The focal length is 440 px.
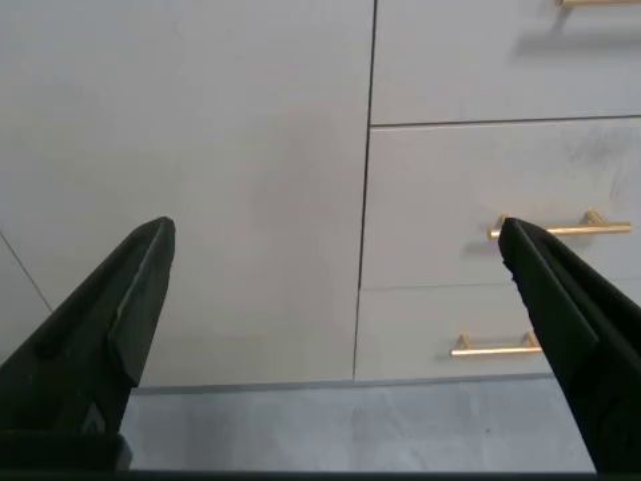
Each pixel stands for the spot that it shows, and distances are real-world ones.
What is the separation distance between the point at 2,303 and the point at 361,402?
56.3 cm

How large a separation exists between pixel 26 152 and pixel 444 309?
559 mm

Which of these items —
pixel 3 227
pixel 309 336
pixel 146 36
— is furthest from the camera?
pixel 309 336

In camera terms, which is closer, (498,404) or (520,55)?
(520,55)

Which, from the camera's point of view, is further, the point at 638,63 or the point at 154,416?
the point at 154,416

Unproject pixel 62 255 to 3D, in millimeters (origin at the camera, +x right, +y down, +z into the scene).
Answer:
(-313, 19, 520)

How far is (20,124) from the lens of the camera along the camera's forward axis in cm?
39.6

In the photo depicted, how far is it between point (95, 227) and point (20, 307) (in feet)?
0.669

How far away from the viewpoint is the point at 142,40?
355mm

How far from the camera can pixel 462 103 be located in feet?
1.367

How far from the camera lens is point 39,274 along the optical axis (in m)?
0.544

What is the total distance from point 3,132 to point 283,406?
0.574m

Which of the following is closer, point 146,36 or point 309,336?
point 146,36

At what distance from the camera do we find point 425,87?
15.81 inches

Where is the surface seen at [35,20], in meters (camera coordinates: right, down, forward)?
(-0.224, -0.172, 0.334)

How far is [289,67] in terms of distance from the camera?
14.99 inches

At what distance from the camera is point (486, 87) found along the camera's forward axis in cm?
40.7

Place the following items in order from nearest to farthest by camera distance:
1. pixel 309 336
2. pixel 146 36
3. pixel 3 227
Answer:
1. pixel 146 36
2. pixel 3 227
3. pixel 309 336

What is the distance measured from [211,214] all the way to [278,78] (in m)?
0.181

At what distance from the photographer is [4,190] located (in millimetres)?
448

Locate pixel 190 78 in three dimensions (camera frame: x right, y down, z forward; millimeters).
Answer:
(-115, -143, 382)

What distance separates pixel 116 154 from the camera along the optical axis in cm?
43.1

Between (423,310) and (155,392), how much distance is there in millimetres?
495
